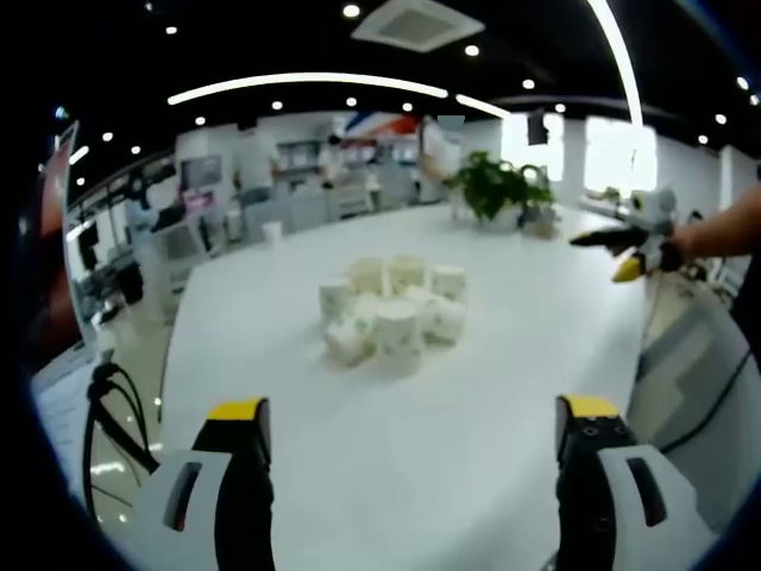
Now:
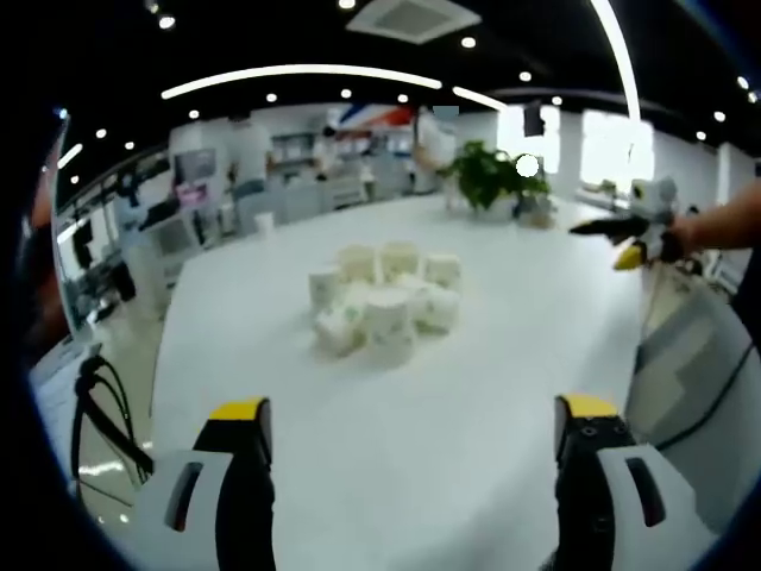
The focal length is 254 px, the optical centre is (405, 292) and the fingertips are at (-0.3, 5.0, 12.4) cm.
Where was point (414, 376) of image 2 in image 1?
[422, 386]
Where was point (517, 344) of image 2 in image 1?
[521, 354]
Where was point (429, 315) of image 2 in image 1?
[437, 327]
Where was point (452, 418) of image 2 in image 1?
[458, 426]
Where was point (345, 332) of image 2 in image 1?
[355, 343]
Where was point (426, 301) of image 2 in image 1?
[434, 314]
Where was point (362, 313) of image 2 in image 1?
[371, 325]
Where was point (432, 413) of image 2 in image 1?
[439, 421]
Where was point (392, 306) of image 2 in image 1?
[401, 319]
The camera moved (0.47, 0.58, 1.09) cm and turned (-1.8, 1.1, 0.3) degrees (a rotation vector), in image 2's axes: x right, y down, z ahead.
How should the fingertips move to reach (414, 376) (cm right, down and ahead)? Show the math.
Match in image 1: (422, 386)
Lens distortion: small
Without the rotation = (422, 386) rotated by (1.8, -1.1, -0.3) degrees = (417, 377)
Disparity in x = 417 - 414 = 3 px, too small to triangulate
Estimated depth ~ 28.9 cm
Right of the camera ~ 1.0 cm
Down from the camera ~ 9.9 cm
Offset = (right, down, depth) - fingertips = (1.0, 9.9, 28.9) - (-0.3, 5.0, 12.4) = (1.3, 4.9, 16.5) cm
Between the fingers? no
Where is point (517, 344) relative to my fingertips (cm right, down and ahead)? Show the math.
Match in image 1: (521, 354)
Lens distortion: small
Without the rotation = (521, 354) rotated by (1.8, -1.1, -0.3) degrees = (515, 345)
Disparity in x = 515 - 517 = -2 px, too small to triangulate
Estimated depth ~ 32.5 cm
Right of the camera ~ 15.6 cm
Down from the camera ~ 7.2 cm
Offset = (right, down, depth) - fingertips = (15.6, 7.2, 32.5) - (-0.3, 5.0, 12.4) = (15.9, 2.2, 20.1) cm
Between the fingers? no
